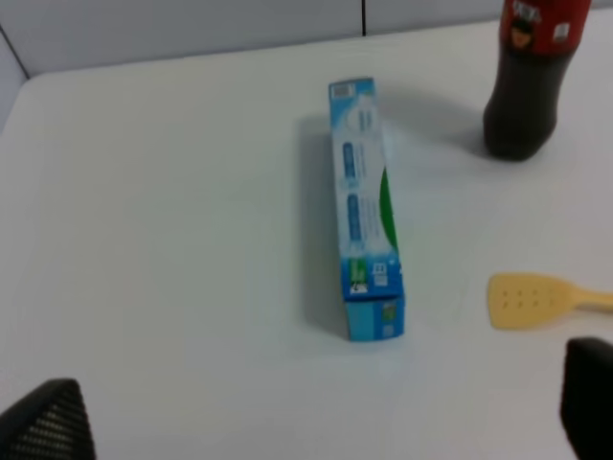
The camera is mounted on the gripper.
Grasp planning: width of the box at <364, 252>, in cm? 4.2 cm
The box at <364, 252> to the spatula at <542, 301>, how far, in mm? 148 mm
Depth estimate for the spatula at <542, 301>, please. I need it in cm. 45.1 cm
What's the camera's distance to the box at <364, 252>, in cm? 41.9 cm
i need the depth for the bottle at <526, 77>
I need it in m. 0.474 m
